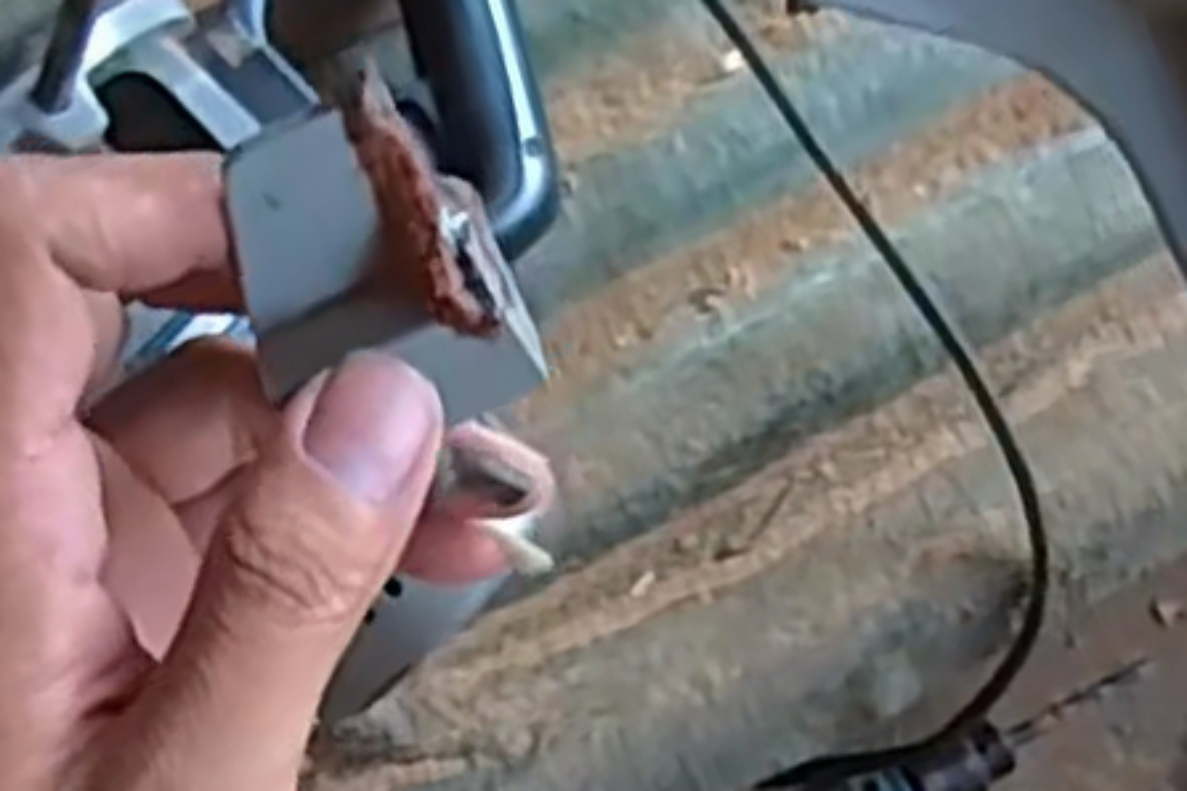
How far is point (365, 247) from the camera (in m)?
0.224
